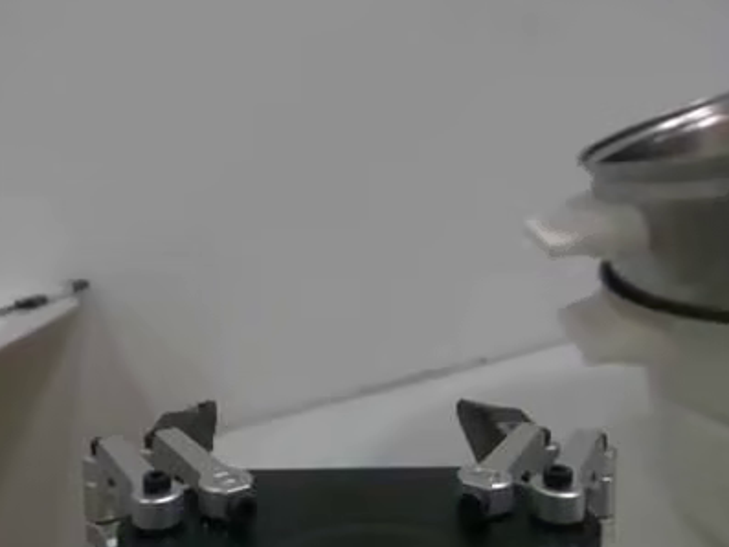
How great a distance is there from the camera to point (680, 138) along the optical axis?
1.384ft

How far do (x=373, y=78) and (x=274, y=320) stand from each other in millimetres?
281

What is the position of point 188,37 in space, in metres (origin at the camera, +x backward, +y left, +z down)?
(-0.616, 0.186, -0.248)

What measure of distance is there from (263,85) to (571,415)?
433 millimetres

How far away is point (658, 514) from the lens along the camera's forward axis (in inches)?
15.13

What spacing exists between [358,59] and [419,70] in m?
0.063

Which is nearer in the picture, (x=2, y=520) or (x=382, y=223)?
(x=382, y=223)

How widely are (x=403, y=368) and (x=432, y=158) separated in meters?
0.231

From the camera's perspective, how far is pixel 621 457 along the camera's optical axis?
1.475 ft

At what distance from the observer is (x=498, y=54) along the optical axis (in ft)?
2.005

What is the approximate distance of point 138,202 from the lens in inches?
25.68

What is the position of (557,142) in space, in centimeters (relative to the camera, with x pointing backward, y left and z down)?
(-62.8, -19.2, -13.2)

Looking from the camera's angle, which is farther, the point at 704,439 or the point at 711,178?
the point at 704,439

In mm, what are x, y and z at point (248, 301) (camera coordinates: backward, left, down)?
(-672, 132, 32)

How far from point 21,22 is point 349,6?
35.8cm

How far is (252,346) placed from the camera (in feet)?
2.239

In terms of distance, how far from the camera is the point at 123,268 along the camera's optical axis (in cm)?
66.8

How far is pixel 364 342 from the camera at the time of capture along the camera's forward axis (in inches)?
26.70

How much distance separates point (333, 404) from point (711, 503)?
419 mm

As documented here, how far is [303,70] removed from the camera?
0.620 meters

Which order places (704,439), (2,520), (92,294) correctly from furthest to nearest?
(2,520) > (92,294) > (704,439)

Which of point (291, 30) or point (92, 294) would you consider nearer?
point (291, 30)

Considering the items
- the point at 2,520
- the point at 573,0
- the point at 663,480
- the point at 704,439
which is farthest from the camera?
the point at 2,520
